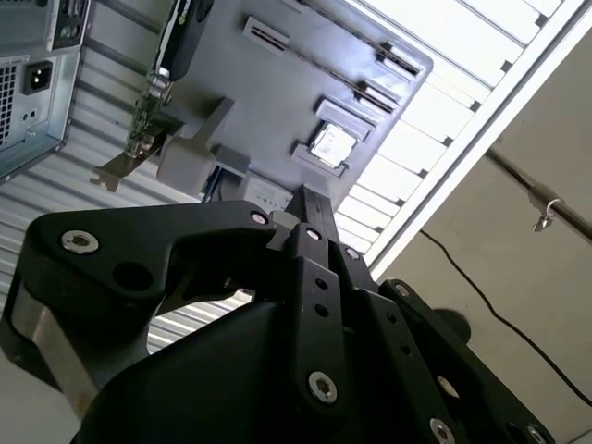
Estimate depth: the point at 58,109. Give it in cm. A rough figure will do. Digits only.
34
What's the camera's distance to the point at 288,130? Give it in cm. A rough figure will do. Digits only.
35
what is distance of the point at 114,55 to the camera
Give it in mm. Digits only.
323
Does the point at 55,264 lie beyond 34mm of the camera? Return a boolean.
true
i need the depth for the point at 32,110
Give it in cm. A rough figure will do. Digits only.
31
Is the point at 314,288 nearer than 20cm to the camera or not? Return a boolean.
true
